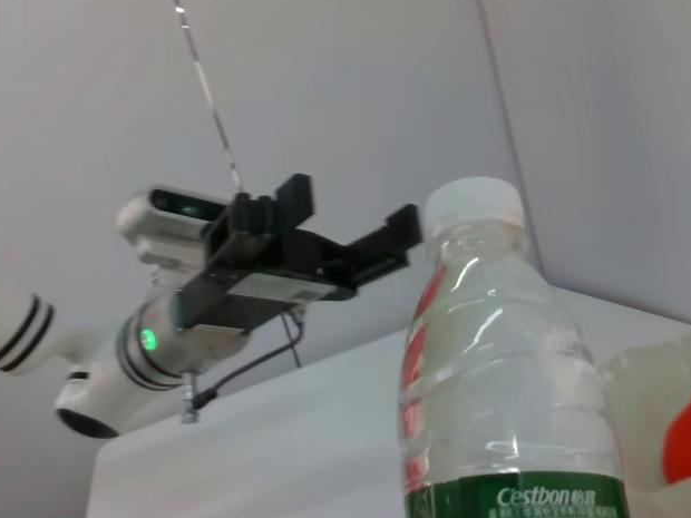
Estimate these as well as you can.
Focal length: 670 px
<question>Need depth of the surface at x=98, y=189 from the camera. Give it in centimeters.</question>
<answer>By my estimate, the surface at x=98, y=189 is 78.3 centimetres from the camera.</answer>
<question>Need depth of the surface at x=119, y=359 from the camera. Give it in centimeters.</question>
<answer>By my estimate, the surface at x=119, y=359 is 46.6 centimetres from the camera.</answer>
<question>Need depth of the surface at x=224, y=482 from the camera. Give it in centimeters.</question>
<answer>By my estimate, the surface at x=224, y=482 is 61.3 centimetres from the camera.</answer>
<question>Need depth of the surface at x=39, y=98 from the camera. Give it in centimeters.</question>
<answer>By my estimate, the surface at x=39, y=98 is 75.2 centimetres from the camera.</answer>
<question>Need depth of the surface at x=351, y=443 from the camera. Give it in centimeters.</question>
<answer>By my estimate, the surface at x=351, y=443 is 61.9 centimetres from the camera.</answer>
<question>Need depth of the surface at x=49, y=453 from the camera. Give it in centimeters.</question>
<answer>By my estimate, the surface at x=49, y=453 is 79.9 centimetres from the camera.</answer>
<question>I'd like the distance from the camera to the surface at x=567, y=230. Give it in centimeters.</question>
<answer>The estimated depth of the surface at x=567, y=230 from the camera is 84.6 centimetres.</answer>
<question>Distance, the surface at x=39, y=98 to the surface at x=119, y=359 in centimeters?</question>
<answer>Between the surface at x=39, y=98 and the surface at x=119, y=359, the distance is 41.9 centimetres.</answer>
